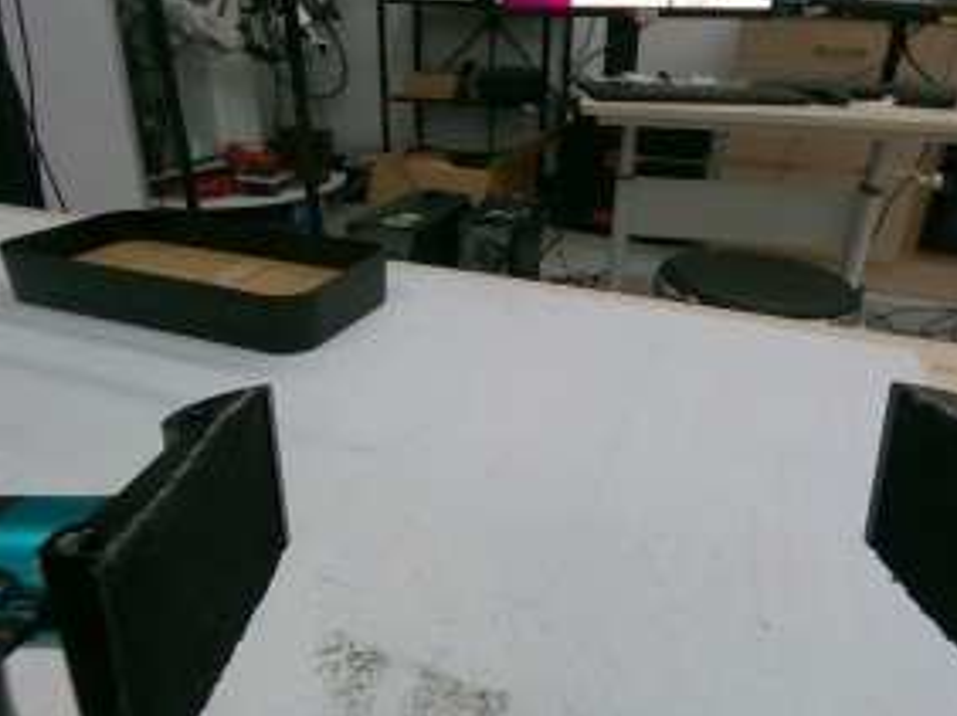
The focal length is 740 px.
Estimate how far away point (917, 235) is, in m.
2.278
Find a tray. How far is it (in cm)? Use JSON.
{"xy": [232, 303], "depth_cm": 34.9}
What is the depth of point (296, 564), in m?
0.221
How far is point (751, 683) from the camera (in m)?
0.187
